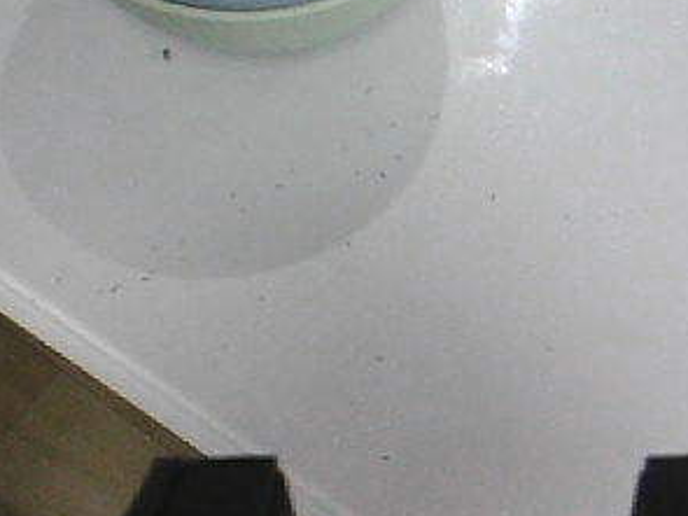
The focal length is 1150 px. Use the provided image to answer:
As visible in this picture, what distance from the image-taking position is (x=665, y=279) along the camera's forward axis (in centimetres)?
34.3

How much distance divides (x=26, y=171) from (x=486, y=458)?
164mm

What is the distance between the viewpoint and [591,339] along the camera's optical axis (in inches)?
13.28

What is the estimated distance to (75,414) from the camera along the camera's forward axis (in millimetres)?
1144

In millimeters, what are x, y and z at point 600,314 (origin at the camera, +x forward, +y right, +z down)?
(340, 77, 17)

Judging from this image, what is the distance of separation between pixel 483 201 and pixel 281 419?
0.296ft

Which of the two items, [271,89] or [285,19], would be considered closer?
[285,19]

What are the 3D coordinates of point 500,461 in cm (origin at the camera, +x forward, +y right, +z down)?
(32.7, 4.5, 5.8)

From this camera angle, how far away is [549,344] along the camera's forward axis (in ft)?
1.107

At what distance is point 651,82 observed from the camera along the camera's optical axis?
0.364m

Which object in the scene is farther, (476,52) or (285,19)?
(476,52)

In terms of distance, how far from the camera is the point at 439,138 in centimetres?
36.0

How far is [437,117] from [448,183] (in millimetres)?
23

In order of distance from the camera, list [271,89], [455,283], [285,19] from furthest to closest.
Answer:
[271,89], [455,283], [285,19]

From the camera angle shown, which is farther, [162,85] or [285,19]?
[162,85]

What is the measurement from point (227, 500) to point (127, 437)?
3.485 feet

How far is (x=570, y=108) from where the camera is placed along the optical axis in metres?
0.362

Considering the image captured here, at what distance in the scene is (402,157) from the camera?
359 millimetres

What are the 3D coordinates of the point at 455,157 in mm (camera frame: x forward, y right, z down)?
(358, 35, -32)

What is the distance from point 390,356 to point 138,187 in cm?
9.4

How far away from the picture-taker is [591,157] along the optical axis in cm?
35.6

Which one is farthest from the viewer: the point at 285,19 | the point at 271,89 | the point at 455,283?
the point at 271,89

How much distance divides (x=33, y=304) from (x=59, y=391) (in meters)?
0.835
